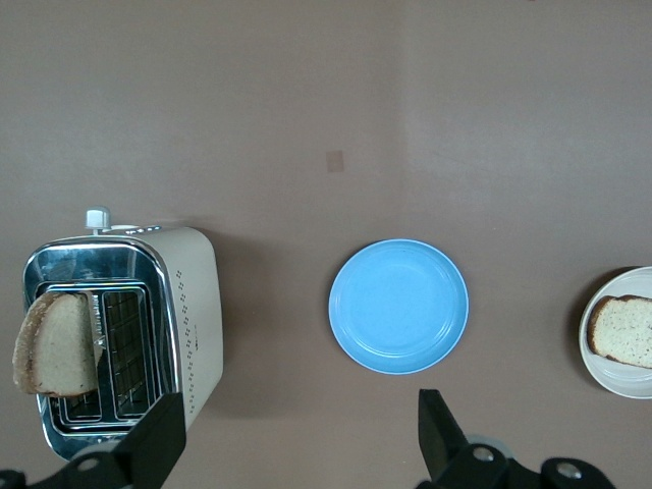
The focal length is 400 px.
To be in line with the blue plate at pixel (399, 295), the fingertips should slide 112 millimetres to the right.
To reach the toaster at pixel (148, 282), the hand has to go left.
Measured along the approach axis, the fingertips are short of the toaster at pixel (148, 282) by 234 millimetres.
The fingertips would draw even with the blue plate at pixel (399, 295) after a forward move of 408 millimetres.
